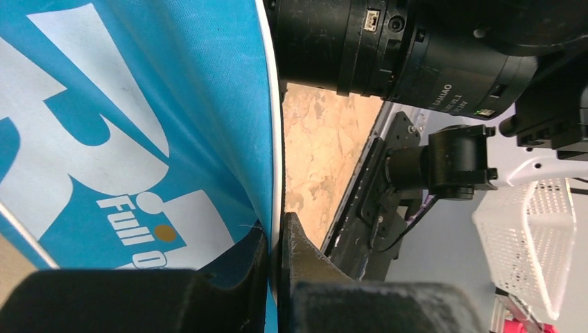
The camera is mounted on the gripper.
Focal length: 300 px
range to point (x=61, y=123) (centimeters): 17.3
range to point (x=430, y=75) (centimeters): 11.6
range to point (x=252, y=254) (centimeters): 9.1
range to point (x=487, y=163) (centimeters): 32.5
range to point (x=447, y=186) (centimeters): 34.9
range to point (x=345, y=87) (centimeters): 13.0
